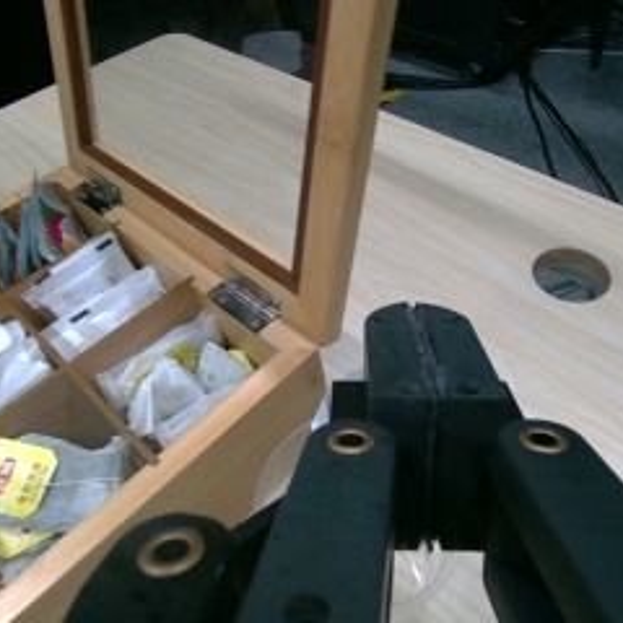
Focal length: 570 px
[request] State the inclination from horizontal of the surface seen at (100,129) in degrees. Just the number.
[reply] 71
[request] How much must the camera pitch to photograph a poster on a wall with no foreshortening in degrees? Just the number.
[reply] 48
